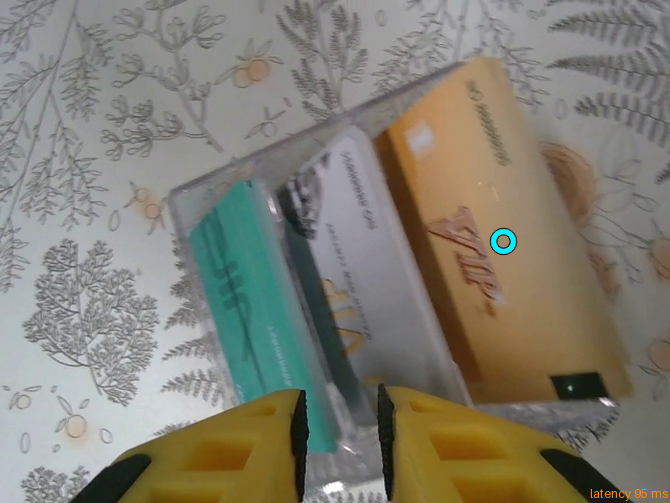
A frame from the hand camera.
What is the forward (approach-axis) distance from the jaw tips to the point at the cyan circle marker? 31 millimeters
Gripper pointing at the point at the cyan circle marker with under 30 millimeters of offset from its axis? nope
